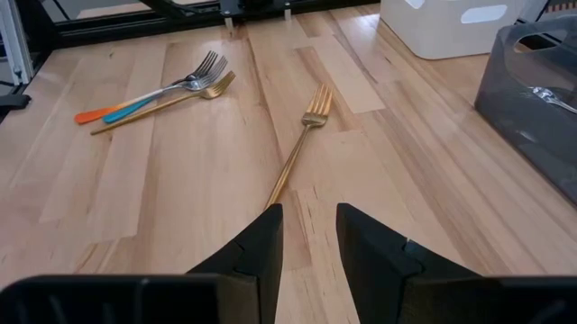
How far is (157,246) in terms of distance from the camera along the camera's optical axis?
239 millimetres

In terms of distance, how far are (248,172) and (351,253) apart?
0.673 ft

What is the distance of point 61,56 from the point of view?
18.98 inches

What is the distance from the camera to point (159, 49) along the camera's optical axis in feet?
1.564

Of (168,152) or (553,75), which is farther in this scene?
(553,75)

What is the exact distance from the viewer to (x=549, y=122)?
25.0 centimetres

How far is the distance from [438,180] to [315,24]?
1.190ft

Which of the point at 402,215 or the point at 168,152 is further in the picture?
the point at 168,152

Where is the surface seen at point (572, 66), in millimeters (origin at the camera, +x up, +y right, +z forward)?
(119, 351, 355)

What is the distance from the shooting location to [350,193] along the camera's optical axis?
0.863 ft

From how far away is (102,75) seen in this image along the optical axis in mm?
431

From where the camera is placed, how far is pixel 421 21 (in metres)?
0.381

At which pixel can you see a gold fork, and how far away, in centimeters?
(297, 149), 30.2 centimeters

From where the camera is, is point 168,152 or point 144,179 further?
point 168,152

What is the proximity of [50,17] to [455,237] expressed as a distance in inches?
25.65

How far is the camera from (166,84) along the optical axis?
0.404 m

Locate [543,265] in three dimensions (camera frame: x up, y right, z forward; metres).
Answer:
(-0.074, 0.188, 0.211)

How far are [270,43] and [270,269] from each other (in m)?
0.454
